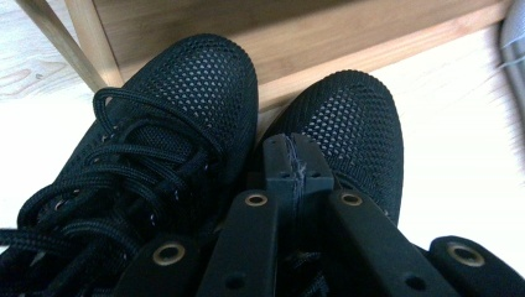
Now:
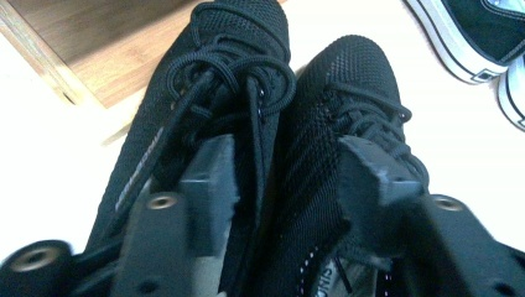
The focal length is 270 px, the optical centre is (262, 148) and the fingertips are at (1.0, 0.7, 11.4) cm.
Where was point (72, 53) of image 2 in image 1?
[128, 56]
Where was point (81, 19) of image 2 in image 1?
[149, 21]
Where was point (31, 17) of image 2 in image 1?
[104, 11]
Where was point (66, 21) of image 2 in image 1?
[133, 21]
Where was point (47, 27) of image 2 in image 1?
[115, 24]
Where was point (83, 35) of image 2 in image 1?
[144, 39]
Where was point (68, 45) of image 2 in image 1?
[128, 46]
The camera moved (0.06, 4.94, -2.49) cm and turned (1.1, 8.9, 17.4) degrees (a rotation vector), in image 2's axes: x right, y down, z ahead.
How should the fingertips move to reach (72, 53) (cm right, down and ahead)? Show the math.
Match in image 1: (128, 56)
Lens distortion: small
With the camera's turn undone = (128, 56) rotated by (-1.1, -8.9, -17.4) degrees = (48, 108)
Parallax in y = 108 - 53 = 55 px
Pixels from centre = 108 - 148 = -40 px
Depth = (focal length * move down - pixels from centre * move ahead) / parallax = (270 * 4.94 - (-40) * (-2.49)) / 55 = (1333.8 - 99.6) / 55 = 1234.2 / 55 = 22.4 cm
Right of the camera ~ -16.0 cm
Down from the camera ~ -8.0 cm
Offset = (right, down, depth) - fingertips = (-16.0, -8.0, 22.4) - (1.0, 0.7, 11.4) = (-17.0, -8.7, 11.0) cm
Would the fingertips close on that exact spot? no
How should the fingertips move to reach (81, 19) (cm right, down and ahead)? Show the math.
Match in image 1: (149, 21)
Lens distortion: small
With the camera's turn undone = (149, 21) rotated by (-1.1, -8.9, -17.4) degrees = (61, 65)
Parallax in y = 65 - 19 = 46 px
Pixels from centre = 65 - 148 = -83 px
Depth = (focal length * move down - pixels from centre * move ahead) / parallax = (270 * 4.94 - (-83) * (-2.49)) / 46 = (1333.8 - 206.67) / 46 = 1127.13 / 46 = 24.5 cm
Right of the camera ~ -16.7 cm
Down from the camera ~ -11.9 cm
Offset = (right, down, depth) - fingertips = (-16.7, -11.9, 24.5) - (1.0, 0.7, 11.4) = (-17.7, -12.6, 13.1) cm
Would the fingertips close on that exact spot? no
